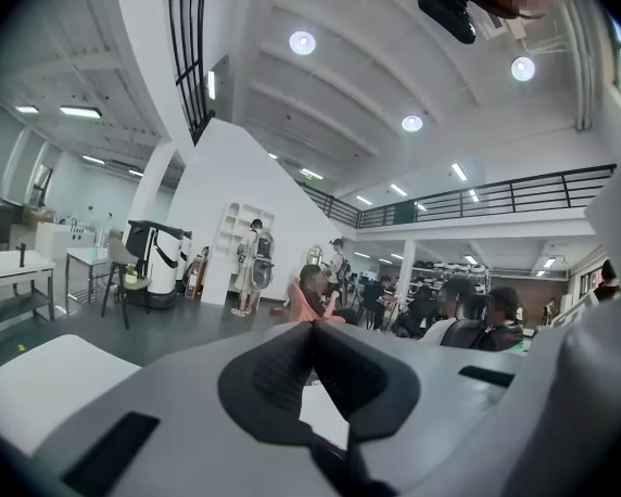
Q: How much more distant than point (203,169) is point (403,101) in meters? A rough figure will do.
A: It's 0.6 meters farther away.
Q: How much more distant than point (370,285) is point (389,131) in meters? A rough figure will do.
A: It's 1.3 meters farther away.
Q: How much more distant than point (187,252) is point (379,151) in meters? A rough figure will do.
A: It's 3.5 meters farther away.
